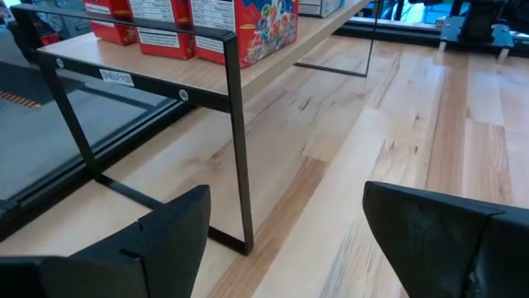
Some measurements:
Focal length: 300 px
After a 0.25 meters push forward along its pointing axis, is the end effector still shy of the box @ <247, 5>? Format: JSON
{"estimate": false}
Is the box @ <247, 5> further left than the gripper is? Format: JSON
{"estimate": true}
